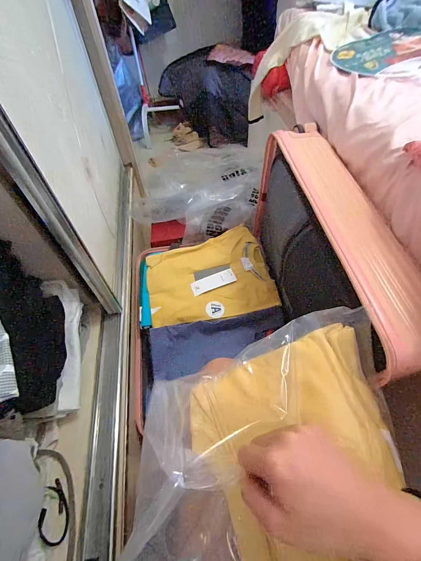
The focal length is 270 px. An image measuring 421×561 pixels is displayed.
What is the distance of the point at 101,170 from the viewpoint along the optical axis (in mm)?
767

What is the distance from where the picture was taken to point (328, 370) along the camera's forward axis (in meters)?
0.33

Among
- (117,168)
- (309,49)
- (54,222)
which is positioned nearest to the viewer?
(54,222)

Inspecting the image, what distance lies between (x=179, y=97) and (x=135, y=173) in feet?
2.70

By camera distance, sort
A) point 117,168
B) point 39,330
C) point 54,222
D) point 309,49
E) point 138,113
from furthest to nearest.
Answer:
point 138,113, point 117,168, point 309,49, point 39,330, point 54,222

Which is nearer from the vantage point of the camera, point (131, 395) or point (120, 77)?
point (131, 395)

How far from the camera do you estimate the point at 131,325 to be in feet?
2.27

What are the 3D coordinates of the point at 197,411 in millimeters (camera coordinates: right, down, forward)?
(-15, 151, 306)

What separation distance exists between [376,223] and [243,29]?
186.9 cm

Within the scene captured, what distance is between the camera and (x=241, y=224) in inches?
32.83

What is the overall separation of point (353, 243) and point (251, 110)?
0.80 meters

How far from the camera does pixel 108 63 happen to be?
0.88 meters

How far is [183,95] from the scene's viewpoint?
5.204ft

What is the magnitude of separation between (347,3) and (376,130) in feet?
1.91

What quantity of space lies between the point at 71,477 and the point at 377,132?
0.83 meters

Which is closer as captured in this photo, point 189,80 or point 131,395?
point 131,395

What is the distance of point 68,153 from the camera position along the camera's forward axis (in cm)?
54.9

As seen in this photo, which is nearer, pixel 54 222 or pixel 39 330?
pixel 54 222

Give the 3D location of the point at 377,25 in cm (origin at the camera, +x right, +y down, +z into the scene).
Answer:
(43.7, -66.9, 69.9)

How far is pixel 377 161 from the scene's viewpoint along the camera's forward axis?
47.7cm

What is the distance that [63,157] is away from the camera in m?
0.52

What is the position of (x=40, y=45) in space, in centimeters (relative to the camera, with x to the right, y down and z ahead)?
(-32.3, -44.7, 50.6)

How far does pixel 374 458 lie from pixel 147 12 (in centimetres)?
195.1
